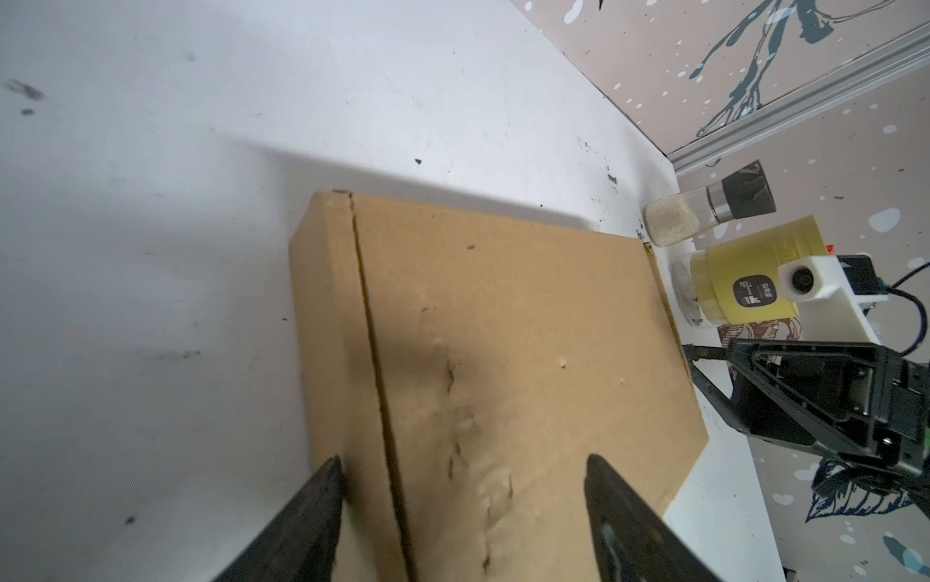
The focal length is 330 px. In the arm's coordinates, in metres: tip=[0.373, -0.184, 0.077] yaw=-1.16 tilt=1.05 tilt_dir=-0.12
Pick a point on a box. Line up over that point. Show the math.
Box: at (492, 360)
Spot straight below the gripper: (440, 470)
Error right in the image ≈ 0.025 m
Error up in the image ≈ 0.034 m
Image right, in the arm's axes = (cos(yaw), sin(yaw)) = (cos(-1.16), sin(-1.16)) = (0.399, -0.917)
Image up, in the arm's axes = (-sin(yaw), cos(yaw)) = (0.917, 0.399)
Move = error right × image right + error up × image up = 0.025 × (0.399, -0.917) + 0.034 × (0.917, 0.399) = (0.041, -0.009) m
Goal = tip + move = (0.373, -0.184) + (0.041, -0.009) = (0.414, -0.193) m
Distance to move = √(0.041² + (-0.009)²) = 0.042 m
Already lined up (within 0.02 m)? 0.042 ≥ 0.02, so no
